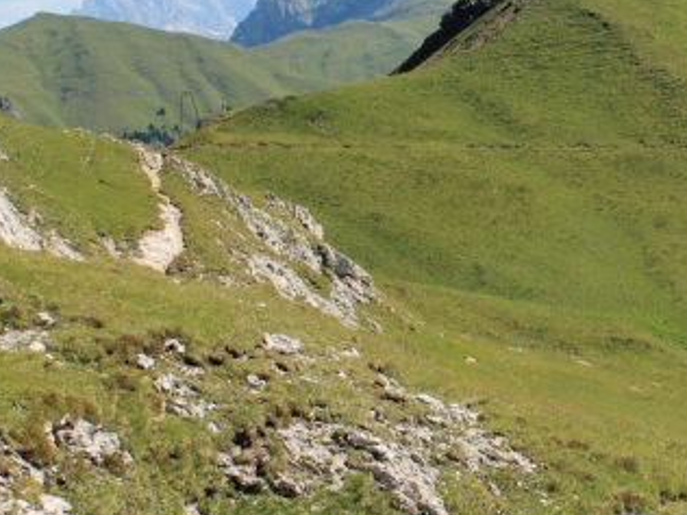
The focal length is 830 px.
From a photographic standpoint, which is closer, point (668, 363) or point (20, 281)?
point (20, 281)

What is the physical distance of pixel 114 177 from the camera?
228ft

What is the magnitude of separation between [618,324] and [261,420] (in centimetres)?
5622

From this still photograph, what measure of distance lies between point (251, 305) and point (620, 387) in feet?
98.2

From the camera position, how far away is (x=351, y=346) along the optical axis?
38.0 meters

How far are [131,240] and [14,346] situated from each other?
30457 mm

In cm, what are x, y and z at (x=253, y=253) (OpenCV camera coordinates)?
(-626, -52, 6217)

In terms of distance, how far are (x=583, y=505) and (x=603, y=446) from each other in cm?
458

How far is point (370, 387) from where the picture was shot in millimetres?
31916

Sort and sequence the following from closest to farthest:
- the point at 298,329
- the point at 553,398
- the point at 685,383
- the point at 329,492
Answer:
1. the point at 329,492
2. the point at 298,329
3. the point at 553,398
4. the point at 685,383

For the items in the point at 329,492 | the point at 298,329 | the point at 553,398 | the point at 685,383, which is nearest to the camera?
the point at 329,492

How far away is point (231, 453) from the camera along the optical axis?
26.1 meters

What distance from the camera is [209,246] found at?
58.6 metres

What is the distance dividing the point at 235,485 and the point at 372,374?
917 centimetres

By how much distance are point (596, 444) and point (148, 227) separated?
124ft

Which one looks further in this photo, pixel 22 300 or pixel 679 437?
pixel 679 437

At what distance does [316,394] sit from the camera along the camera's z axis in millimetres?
29656

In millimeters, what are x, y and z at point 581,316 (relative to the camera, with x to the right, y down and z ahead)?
(22853, 5525, 78450)

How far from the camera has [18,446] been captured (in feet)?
74.9

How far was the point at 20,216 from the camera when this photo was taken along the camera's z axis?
183 ft

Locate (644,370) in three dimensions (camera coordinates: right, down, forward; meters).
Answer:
(23.89, 8.86, 64.92)

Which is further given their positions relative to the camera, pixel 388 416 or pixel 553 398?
pixel 553 398

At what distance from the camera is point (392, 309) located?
6570 cm
